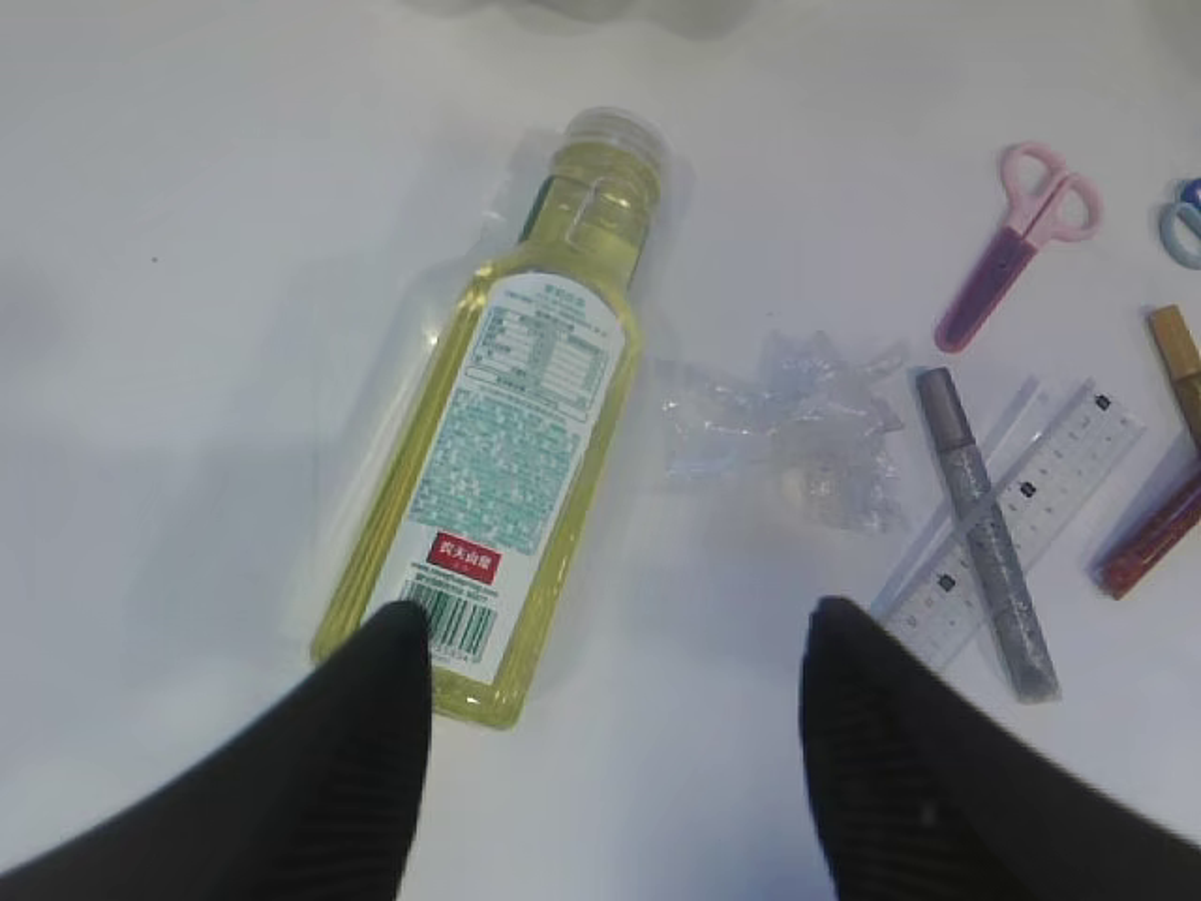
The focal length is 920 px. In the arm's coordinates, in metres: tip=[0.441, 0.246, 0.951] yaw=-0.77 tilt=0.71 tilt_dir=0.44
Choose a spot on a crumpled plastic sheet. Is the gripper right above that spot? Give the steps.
Crumpled plastic sheet: pixel (789, 404)
Spot straight below the gripper: (470, 694)
Error right in the picture ≈ 0.128 m
Error up in the picture ≈ 0.107 m
Picture right, in the arm's axes = (cos(yaw), sin(yaw)) = (cos(-0.77), sin(-0.77)) = (0.718, -0.696)
Picture up, in the arm's axes = (-sin(yaw), cos(yaw)) = (0.696, 0.718)
Move = error right · picture right + error up · picture up = 0.128 · (0.718, -0.696) + 0.107 · (0.696, 0.718) = (0.166, -0.012) m
Goal = tip + move = (0.441, 0.246) + (0.166, -0.012) = (0.607, 0.234) m
Distance to move = √(0.166² + (-0.012)²) = 0.166 m
Lined up (within 0.02 m)? 0.166 ≥ 0.02, so no
